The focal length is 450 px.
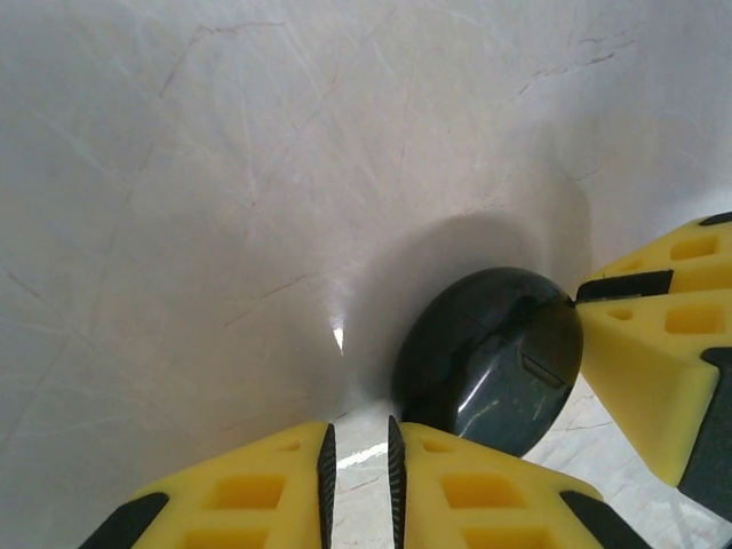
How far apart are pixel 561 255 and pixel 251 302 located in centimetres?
8.5

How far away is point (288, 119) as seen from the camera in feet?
0.24

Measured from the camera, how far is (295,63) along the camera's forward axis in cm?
7.0

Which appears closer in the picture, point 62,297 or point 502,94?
point 62,297

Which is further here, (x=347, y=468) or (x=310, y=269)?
(x=347, y=468)

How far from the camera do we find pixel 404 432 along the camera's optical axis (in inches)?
3.26

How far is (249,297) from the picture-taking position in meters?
0.08

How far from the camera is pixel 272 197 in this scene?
0.247 feet

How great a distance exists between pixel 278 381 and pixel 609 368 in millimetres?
74

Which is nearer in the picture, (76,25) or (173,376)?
(76,25)

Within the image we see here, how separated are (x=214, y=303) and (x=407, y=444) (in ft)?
0.14

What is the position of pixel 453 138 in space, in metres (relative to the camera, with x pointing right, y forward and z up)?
(0.019, 0.090, 0.028)

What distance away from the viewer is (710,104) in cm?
13.6

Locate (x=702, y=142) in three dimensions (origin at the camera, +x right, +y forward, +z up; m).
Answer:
(0.108, 0.140, 0.042)

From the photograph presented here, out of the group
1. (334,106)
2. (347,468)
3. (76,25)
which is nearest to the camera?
(76,25)

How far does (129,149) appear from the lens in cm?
6.2

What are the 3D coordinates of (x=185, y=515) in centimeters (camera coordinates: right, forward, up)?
(-2.3, 5.9, -3.1)

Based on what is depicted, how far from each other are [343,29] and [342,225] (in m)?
0.03

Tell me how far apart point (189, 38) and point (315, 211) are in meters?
0.03

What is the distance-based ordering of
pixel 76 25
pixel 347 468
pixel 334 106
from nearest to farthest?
pixel 76 25 → pixel 334 106 → pixel 347 468

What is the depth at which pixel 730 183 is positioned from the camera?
15.8 cm

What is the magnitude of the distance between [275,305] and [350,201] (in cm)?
2.4

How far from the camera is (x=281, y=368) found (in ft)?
0.28
